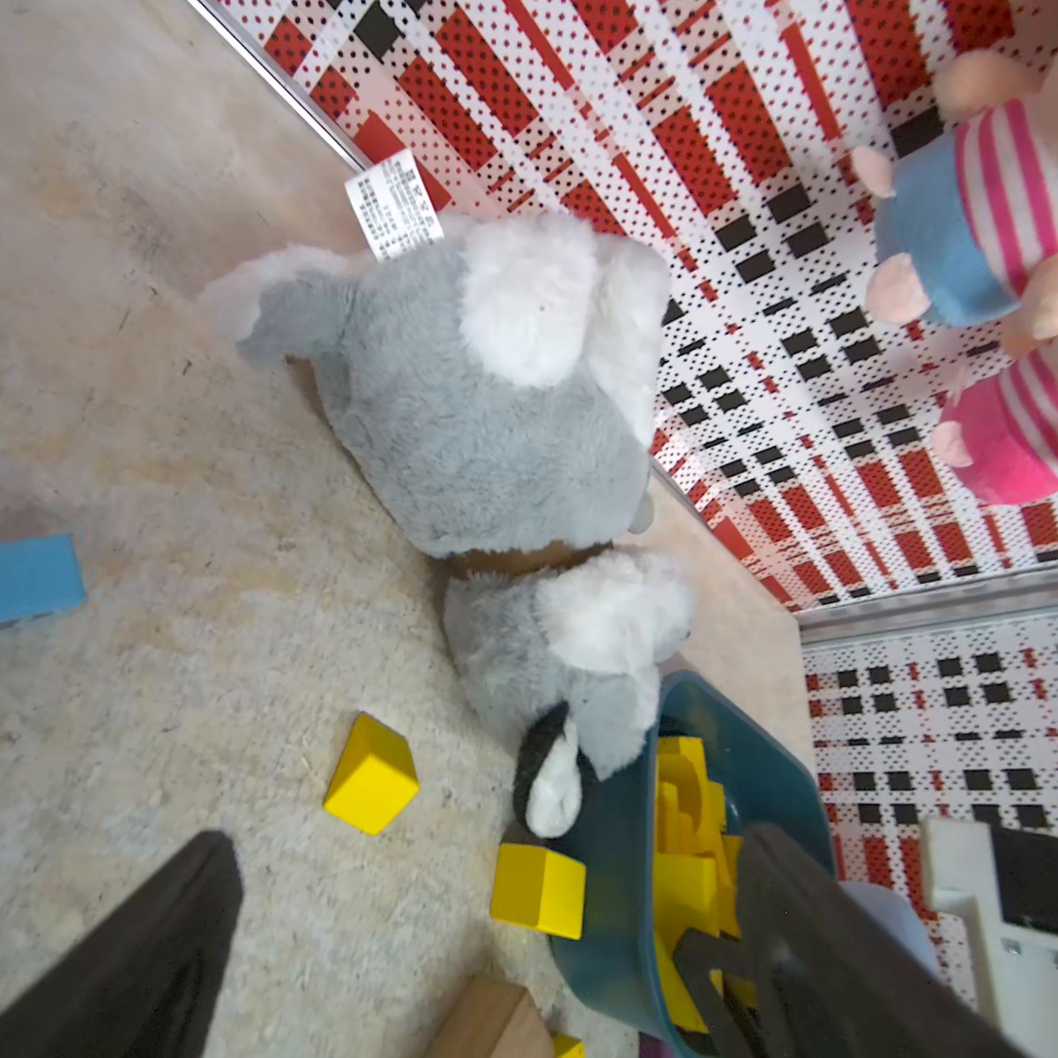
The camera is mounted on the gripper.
Query: In the camera image, the yellow wedge @ (x=371, y=775) is present on which side of the yellow cube @ (x=538, y=890): right or left?
Result: Left
Query: If a cover slid in from the right edge of the image, would the yellow cube @ (x=538, y=890) be hidden after or before the yellow wedge @ (x=371, y=775)?
Result: Before
